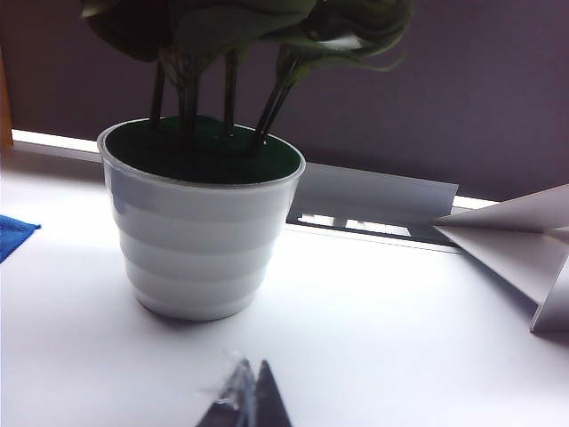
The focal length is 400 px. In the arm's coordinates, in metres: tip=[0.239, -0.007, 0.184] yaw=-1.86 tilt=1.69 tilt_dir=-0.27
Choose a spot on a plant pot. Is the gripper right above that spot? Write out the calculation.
Plant pot: pixel (200, 236)
Where the gripper would land: below the image
Error right in the image: about -0.050 m
Error up in the image: about 0.185 m
Image right, in the arm's axes = (cos(yaw), sin(yaw)) = (cos(-1.86), sin(-1.86)) = (-0.285, -0.958)
Image up, in the arm's axes = (-sin(yaw), cos(yaw)) = (0.958, -0.285)
Move = error right * image right + error up * image up = -0.050 * (-0.285, -0.958) + 0.185 * (0.958, -0.285) = (0.191, -0.005) m
Goal = tip + move = (0.239, -0.007) + (0.191, -0.005) = (0.430, -0.012) m
Distance to move = sqrt(0.191^2 + (-0.005)^2) = 0.191 m
Lined up (within 0.02 m)? 0.191 >= 0.02, so no
